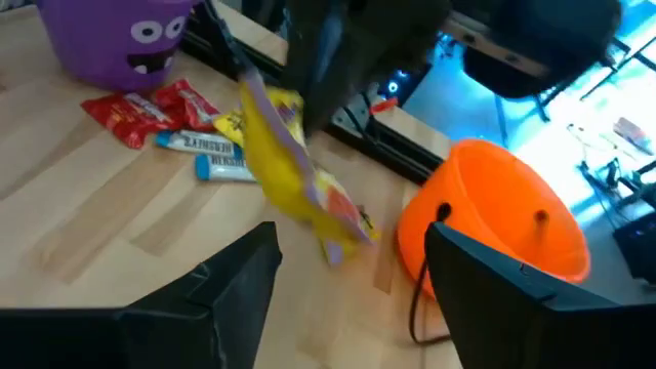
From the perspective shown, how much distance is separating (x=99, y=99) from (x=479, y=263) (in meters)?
0.41

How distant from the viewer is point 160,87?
0.41 metres

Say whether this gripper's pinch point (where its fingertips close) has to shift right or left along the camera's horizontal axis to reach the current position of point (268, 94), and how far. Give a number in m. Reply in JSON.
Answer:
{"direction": "left", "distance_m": 0.030}

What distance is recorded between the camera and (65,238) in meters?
0.27

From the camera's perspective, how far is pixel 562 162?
3.31 m

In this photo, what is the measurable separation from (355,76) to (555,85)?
3.34 inches

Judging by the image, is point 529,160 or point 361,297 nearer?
point 361,297

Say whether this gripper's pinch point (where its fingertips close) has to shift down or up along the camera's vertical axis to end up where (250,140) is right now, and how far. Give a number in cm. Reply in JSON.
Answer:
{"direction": "up", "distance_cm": 3.2}

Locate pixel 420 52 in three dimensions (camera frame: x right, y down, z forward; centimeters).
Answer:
(4.1, -5.6, 14.4)

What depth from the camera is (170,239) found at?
0.990 ft

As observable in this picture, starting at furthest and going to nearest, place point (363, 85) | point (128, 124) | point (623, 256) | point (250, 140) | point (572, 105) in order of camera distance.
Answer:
1. point (572, 105)
2. point (623, 256)
3. point (128, 124)
4. point (363, 85)
5. point (250, 140)

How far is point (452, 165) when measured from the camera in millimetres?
326

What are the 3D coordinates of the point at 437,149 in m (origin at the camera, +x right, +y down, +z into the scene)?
(0.202, -0.060, 0.609)

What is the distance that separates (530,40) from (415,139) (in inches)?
18.61

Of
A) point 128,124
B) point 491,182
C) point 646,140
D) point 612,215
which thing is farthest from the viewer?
point 646,140

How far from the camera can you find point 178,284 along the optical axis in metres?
0.07

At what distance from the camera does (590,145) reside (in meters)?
3.79

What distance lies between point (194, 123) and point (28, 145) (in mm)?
147

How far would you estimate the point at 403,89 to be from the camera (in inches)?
79.65

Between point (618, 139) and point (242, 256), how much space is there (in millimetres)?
5024

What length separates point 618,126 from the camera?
12.368ft

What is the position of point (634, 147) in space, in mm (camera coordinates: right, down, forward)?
(3457, -391, 3695)

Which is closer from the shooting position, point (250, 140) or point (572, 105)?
point (250, 140)

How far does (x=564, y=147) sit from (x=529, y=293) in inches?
174.26

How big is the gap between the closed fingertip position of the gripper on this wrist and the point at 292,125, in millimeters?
45

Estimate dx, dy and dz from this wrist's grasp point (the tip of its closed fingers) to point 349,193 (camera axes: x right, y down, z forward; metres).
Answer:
(0.019, -0.004, 0.329)

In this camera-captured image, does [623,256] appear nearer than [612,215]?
Yes
